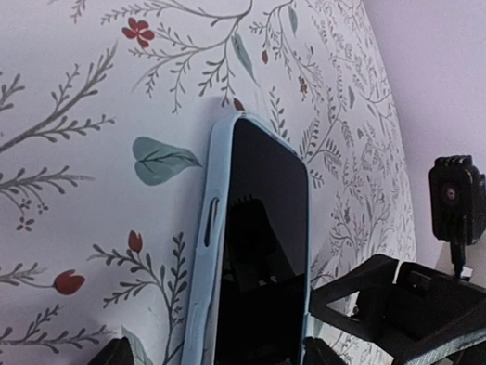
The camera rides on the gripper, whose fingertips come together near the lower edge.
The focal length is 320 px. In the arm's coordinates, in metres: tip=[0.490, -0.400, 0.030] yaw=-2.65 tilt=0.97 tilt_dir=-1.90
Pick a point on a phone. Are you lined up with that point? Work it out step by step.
Phone: pixel (247, 319)
Spot straight below the gripper: (167, 337)
Offset right in the picture ~ 0.028 m
Offset up in the picture ~ 0.005 m
Picture right, in the arm's axes = (cos(yaw), sin(yaw)) = (cos(-2.65), sin(-2.65)) = (-0.882, -0.472)
Picture up, in the arm's axes = (-sin(yaw), cos(yaw)) = (0.472, -0.882)
Move = offset right * picture right + offset up * picture up = 0.028 * (-0.882, -0.472) + 0.005 * (0.472, -0.882) = (-0.022, -0.018) m
Target = tip + move = (0.490, -0.400) + (-0.022, -0.018) = (0.468, -0.418) m
Distance to move = sqrt((-0.022)**2 + (-0.018)**2) = 0.028 m
Lined up (within 0.02 m)? 0.028 >= 0.02, so no
